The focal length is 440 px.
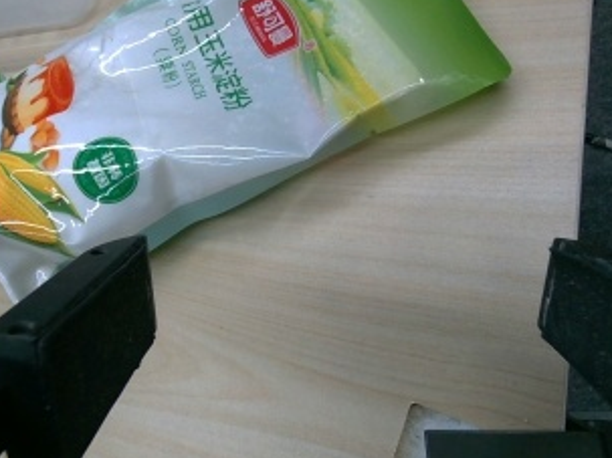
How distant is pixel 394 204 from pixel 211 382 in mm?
96

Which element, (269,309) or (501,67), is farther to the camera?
(269,309)

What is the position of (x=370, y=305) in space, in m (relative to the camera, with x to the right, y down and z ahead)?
(0.022, 0.027, 0.152)

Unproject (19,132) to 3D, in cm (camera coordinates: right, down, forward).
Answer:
(-11.5, -3.9, 17.5)

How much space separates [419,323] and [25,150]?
0.526ft

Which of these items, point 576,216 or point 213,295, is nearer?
point 576,216

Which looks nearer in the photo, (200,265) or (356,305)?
(356,305)

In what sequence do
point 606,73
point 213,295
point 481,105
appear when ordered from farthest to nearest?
1. point 606,73
2. point 213,295
3. point 481,105

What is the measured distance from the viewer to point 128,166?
16.2 centimetres

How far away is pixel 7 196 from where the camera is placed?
16.7 centimetres

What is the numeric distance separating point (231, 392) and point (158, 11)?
17.0 centimetres

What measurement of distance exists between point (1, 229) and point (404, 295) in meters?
0.152

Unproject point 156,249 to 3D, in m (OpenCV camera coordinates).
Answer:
(-0.068, 0.009, 0.199)

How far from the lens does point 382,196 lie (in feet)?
0.535

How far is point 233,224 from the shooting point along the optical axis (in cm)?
18.6

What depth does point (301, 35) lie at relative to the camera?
179mm

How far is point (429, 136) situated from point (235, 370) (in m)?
0.114

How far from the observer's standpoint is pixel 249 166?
0.532 feet

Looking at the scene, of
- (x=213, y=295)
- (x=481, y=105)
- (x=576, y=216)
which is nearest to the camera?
(x=576, y=216)

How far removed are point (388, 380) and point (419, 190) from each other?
0.066 metres

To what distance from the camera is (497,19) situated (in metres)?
0.167

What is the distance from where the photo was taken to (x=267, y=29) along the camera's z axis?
0.611 ft

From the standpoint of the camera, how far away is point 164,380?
0.577ft
